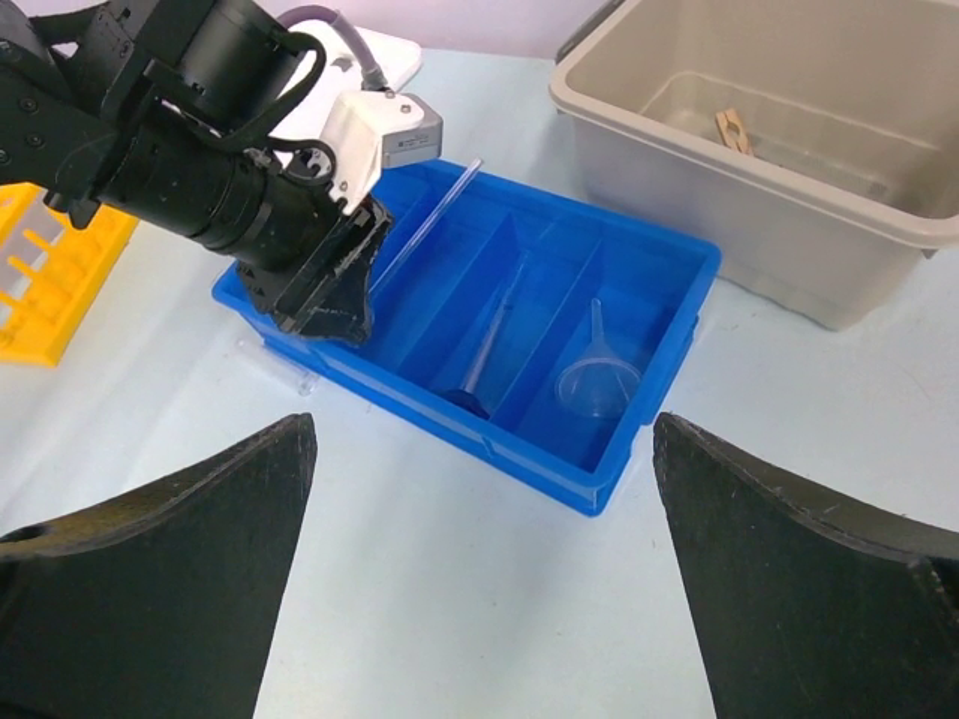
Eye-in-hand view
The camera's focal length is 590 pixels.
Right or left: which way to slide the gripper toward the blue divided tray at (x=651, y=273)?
Right.
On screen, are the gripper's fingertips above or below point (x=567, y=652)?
Above.
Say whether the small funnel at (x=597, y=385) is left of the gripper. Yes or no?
No.
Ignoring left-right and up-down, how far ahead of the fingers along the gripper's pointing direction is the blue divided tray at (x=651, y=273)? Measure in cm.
26.2 centimetres.
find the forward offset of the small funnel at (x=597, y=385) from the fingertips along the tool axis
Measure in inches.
6.9 inches.
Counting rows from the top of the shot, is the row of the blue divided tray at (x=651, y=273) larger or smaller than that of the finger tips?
Smaller.
